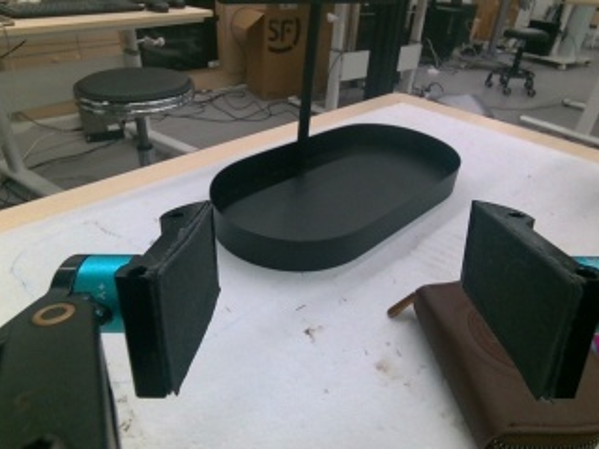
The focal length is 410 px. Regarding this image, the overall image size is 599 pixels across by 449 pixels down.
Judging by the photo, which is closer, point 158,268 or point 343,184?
point 158,268

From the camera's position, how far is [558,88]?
10.658 feet

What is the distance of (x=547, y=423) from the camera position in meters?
0.19

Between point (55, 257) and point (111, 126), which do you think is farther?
point (111, 126)

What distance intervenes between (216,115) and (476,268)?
2428 mm

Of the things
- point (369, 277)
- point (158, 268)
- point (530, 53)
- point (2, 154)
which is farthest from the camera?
point (530, 53)

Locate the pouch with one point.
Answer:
(489, 375)

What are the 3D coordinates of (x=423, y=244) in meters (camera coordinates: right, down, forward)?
(0.109, 0.017, 0.355)

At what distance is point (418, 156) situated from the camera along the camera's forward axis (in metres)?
0.49

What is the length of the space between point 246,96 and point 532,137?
2.32 m

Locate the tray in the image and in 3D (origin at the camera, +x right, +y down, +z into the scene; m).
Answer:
(302, 246), at (0.002, 0.016, 0.301)

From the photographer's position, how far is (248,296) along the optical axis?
0.29 metres

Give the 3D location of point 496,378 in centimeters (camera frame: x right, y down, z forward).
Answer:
(10.4, 8.1, 21.1)

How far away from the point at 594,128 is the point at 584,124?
0.32 metres

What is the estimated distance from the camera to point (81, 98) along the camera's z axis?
3.400 ft

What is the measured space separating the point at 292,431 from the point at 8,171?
1.79m

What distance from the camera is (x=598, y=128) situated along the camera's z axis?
257.1 centimetres

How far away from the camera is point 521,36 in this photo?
335.7cm

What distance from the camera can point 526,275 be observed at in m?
0.08
